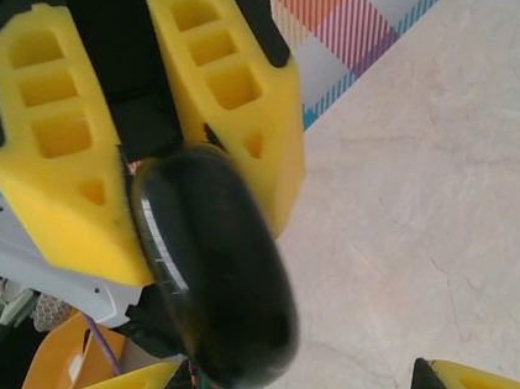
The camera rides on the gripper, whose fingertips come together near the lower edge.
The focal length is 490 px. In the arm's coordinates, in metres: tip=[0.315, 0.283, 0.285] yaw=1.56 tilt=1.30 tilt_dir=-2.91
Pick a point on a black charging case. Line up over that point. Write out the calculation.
Black charging case: pixel (219, 264)
Going straight down, the gripper lands at: (300, 387)
Offset right in the image: about 0.009 m (measured parallel to the ground, though from here the point appears left of the landing spot)
Offset up in the image: about 0.007 m
Image right, in the arm's axes = (cos(yaw), sin(yaw)) = (cos(1.56), sin(1.56)) = (0.011, 1.000)
Image up, in the arm's axes = (-sin(yaw), cos(yaw)) = (-1.000, 0.011)
Move = offset right * image right + offset up * image up = 0.009 * (0.011, 1.000) + 0.007 * (-1.000, 0.011) = (-0.007, 0.009) m
Goal = tip + move = (0.315, 0.283) + (-0.007, 0.009) = (0.308, 0.292) m
Length of the move = sqrt((-0.007)^2 + 0.009^2) = 0.011 m
Lined up to begin with (within 0.02 m)? 0.011 < 0.02, so yes
